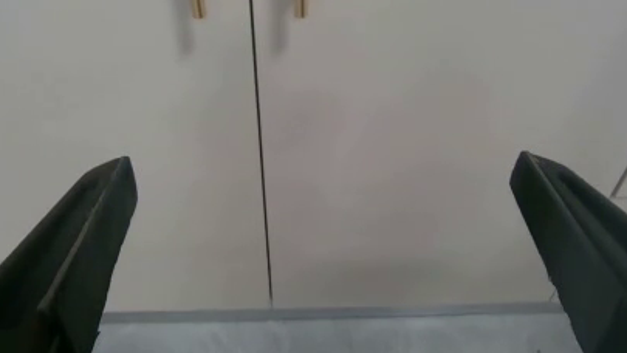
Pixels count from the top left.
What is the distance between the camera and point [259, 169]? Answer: It's 49.7 cm away.
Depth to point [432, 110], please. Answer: 46.6 cm, roughly.
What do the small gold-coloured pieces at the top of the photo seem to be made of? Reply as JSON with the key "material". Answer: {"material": "metal"}
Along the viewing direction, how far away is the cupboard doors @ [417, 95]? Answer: About 45.3 cm from the camera.
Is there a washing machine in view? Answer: No, there is no washing machine in view.
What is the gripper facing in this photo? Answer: It is facing pale, flat cabinet doors with a thin dark gap between them.
